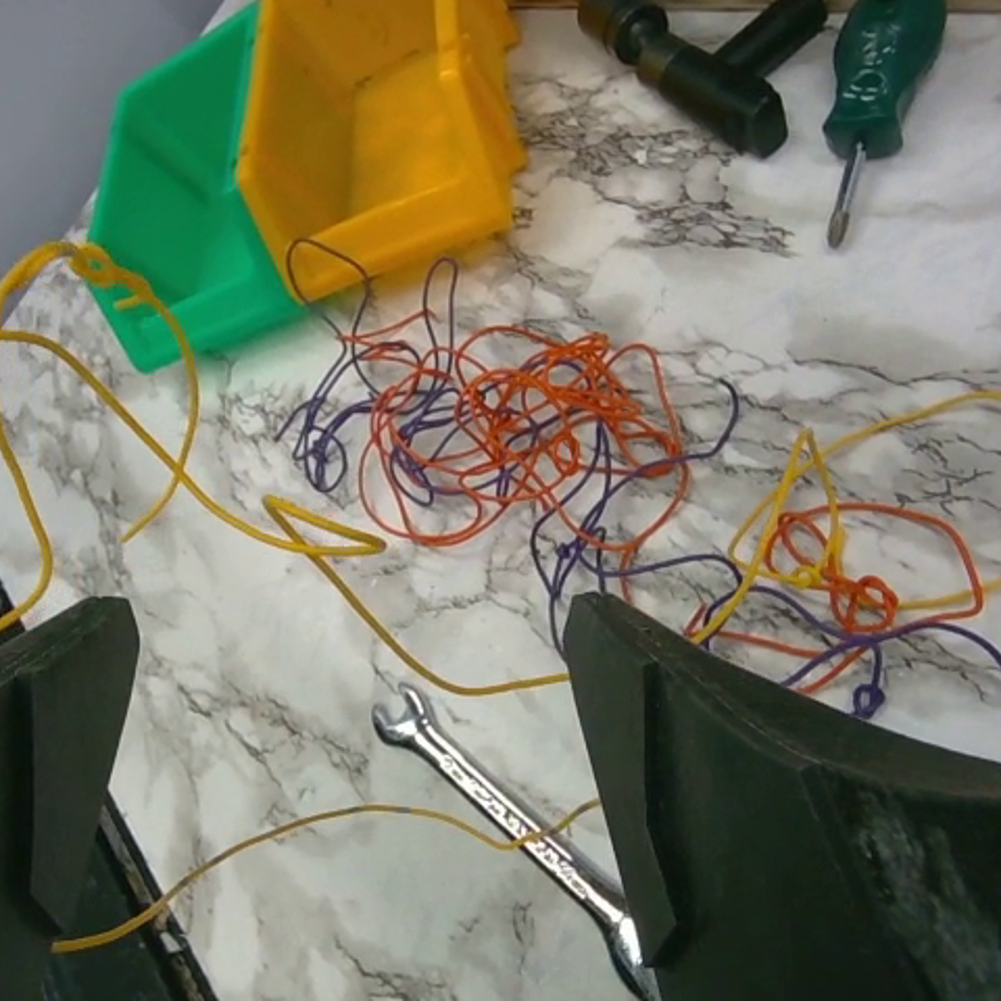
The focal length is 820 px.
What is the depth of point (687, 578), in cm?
28.7
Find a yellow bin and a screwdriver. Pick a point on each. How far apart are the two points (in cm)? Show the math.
Yellow bin: at (380, 155), depth ≈ 46.6 cm
Screwdriver: at (889, 40), depth ≈ 28.2 cm
Difference in the image plane ≈ 18.2 cm
Depth difference = 46.6 - 28.2 = 18.4 cm
Distance = √(difference in the image plane² + depth difference²) = √(18.2² + 18.4²) = 25.9 cm
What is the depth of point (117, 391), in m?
0.545
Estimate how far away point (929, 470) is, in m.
0.256
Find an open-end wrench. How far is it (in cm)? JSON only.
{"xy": [411, 730], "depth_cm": 32.5}
